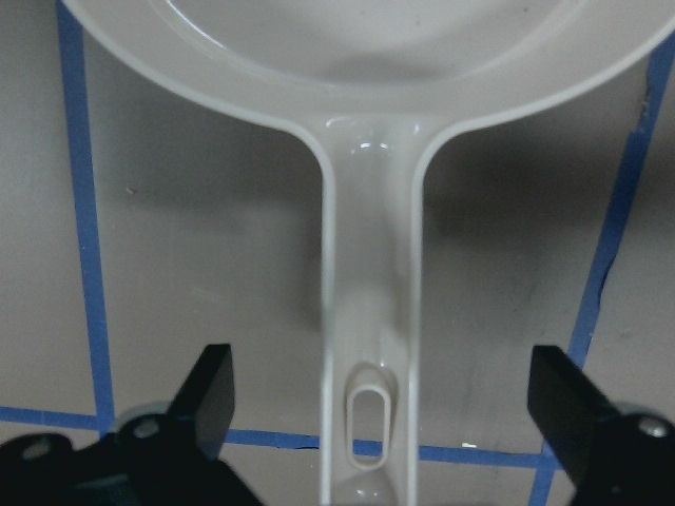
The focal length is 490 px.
Q1. Pick the farther one: the surface at [610, 232] or the surface at [393, 347].
A1. the surface at [610, 232]

Q2. Depth to the surface at [600, 212], please.
A2. 8.5 inches

Q3. How much distance separates the camera from the surface at [429, 49]?
A3. 7.6 inches

Q4. Estimate the real-world distance between the surface at [326, 357] and the surface at [423, 463].
A4. 4.6 inches

Q5. Estimate depth: the surface at [423, 463].
A5. 9.9 inches

